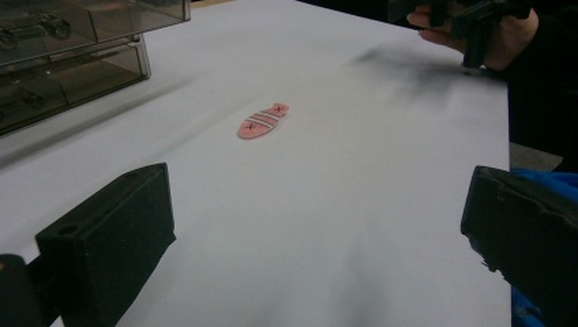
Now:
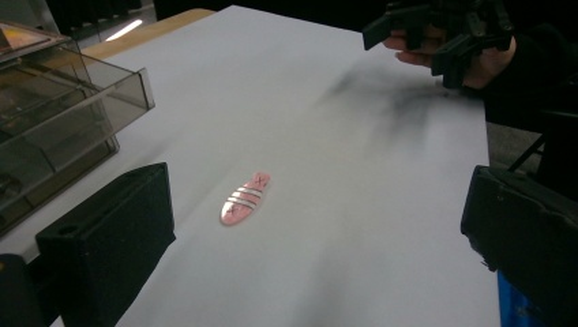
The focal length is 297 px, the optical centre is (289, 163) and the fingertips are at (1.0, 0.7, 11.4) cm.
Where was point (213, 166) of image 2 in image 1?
[236, 97]
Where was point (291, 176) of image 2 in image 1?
[309, 111]
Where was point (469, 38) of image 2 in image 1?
[489, 5]
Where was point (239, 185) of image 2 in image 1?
[259, 111]
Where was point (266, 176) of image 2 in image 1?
[285, 106]
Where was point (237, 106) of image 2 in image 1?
[265, 60]
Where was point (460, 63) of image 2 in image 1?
[479, 31]
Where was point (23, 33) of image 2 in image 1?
out of view
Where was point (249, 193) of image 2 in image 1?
[268, 117]
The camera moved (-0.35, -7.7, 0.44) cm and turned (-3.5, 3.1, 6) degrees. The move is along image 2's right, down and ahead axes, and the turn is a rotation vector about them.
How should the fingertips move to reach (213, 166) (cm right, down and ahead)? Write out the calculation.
Match in image 1: (236, 97)
Lens distortion: small
Without the rotation = (236, 97) rotated by (3.5, -3.1, -6) degrees = (211, 84)
Disparity in y = 84 - 166 = -82 px
Pixels from centre = 84 - 163 = -79 px
Depth = (focal length * move down - pixels from centre * move ahead) / disparity = (297 * (-7.7) - (-79) * 0.44) / (-82) = (-2286.9 - (-34.76)) / (-82) = -2252.14 / (-82) = 27.5 cm
Right of the camera = (x - centre x) * depth / focal length = (213 - 289) * 27.5 / 297 = -7.0 cm
Down from the camera = (y - centre y) * depth / focal length = (166 - 163) * 27.5 / 297 = 0.3 cm
From the fingertips = (right, down, depth) - fingertips = (-7.0, 0.3, 27.5) - (1.0, 0.7, 11.4) = (-8.0, -0.4, 16.1) cm
Between the fingers? no
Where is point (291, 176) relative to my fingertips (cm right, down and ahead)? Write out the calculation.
Match in image 1: (309, 111)
Lens distortion: small
Without the rotation = (309, 111) rotated by (3.5, -3.1, -6) degrees = (287, 91)
Disparity in y = 91 - 176 = -85 px
Pixels from centre = 91 - 163 = -72 px
Depth = (focal length * move down - pixels from centre * move ahead) / disparity = (297 * (-7.7) - (-72) * 0.44) / (-85) = (-2286.9 - (-31.68)) / (-85) = -2255.22 / (-85) = 26.5 cm
Right of the camera = (x - centre x) * depth / focal length = (291 - 289) * 26.5 / 297 = 0.2 cm
Down from the camera = (y - centre y) * depth / focal length = (176 - 163) * 26.5 / 297 = 1.2 cm
From the fingertips = (right, down, depth) - fingertips = (0.2, 1.2, 26.5) - (1.0, 0.7, 11.4) = (-0.8, 0.5, 15.1) cm
Between the fingers? no
